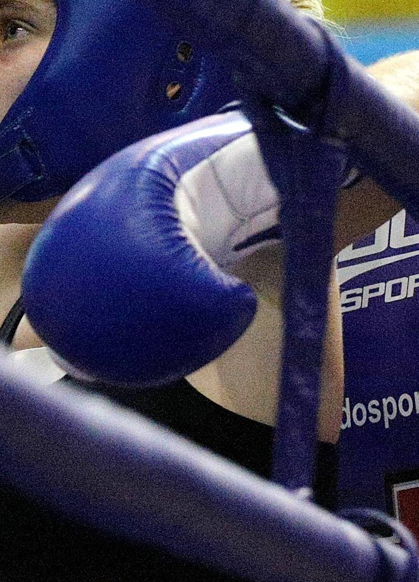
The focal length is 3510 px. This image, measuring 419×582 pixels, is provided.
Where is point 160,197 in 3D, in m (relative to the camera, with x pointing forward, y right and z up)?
(1.49, -0.02, 0.04)

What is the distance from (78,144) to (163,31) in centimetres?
9

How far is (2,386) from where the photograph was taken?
1057 mm

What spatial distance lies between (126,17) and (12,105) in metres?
0.12

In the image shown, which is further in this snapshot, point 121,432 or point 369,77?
point 369,77

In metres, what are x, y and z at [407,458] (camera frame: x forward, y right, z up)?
(2.58, 0.15, -0.12)

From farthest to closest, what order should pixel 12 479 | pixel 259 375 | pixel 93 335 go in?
pixel 259 375
pixel 93 335
pixel 12 479

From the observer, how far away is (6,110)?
2.40 m

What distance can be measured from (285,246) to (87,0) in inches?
31.7

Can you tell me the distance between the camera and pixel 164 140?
158 cm

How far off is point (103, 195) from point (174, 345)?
70 mm

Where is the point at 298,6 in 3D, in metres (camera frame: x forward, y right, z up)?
(2.62, 0.07, 0.21)

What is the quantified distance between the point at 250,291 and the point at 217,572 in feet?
2.10

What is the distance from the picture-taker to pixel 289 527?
1.28m

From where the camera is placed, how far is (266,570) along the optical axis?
1283 mm

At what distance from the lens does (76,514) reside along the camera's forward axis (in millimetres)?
1166

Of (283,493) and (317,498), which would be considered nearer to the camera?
(283,493)

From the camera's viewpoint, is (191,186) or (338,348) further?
(338,348)

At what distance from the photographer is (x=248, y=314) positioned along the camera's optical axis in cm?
152

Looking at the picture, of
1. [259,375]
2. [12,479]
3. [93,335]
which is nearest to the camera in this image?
[12,479]

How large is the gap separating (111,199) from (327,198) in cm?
12

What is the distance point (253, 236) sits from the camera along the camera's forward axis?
1.65 metres

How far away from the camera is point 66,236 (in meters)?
1.45
